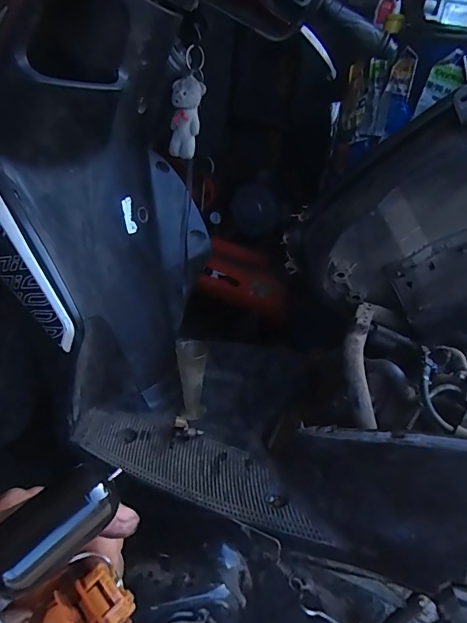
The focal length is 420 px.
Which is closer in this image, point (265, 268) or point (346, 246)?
point (346, 246)

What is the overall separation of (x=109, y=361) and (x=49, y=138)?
35.1cm

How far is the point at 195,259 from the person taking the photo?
0.866 meters

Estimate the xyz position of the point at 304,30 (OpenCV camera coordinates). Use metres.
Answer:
(0.113, -0.445, 0.647)

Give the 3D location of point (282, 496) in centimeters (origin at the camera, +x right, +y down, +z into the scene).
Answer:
(6.5, 24.8, 57.5)

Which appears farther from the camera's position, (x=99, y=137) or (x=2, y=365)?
(x=2, y=365)

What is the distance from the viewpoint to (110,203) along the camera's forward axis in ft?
1.977

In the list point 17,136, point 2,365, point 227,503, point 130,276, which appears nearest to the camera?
point 17,136

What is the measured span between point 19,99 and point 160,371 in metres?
0.456

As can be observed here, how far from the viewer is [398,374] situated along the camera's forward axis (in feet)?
1.735

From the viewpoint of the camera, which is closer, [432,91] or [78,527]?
[78,527]

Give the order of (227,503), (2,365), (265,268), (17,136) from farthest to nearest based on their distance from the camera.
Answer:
(265,268) > (2,365) > (227,503) > (17,136)

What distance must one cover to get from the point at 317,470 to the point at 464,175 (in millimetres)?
419

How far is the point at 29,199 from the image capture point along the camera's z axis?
0.547 m

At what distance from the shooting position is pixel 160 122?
648 millimetres

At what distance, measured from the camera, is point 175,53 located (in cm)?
58.5

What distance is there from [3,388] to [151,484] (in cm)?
70.3

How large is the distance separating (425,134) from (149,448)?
0.619 metres

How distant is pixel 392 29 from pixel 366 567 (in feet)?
2.954

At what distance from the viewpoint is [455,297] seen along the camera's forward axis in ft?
1.910

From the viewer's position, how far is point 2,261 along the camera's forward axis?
0.532 meters

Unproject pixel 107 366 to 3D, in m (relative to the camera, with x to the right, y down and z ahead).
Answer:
(-0.210, 0.092, 0.702)

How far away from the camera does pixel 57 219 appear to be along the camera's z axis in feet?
1.886
